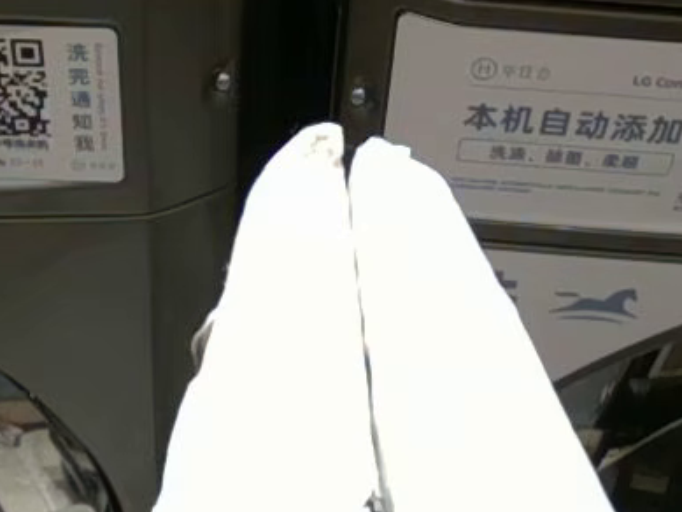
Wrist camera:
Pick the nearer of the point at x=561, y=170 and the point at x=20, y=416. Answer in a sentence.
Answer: The point at x=561, y=170 is closer to the camera.
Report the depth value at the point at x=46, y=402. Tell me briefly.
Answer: Close to 66.8 cm.
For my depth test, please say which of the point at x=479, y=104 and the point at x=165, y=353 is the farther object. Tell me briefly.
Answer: The point at x=165, y=353.
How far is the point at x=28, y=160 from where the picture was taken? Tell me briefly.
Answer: 54.9 cm or so.
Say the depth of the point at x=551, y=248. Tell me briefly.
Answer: Maybe 59.1 cm.
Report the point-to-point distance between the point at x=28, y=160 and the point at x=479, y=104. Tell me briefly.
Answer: Estimated: 21.5 cm.
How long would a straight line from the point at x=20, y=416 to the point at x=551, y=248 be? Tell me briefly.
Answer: About 32.3 cm, straight-line.
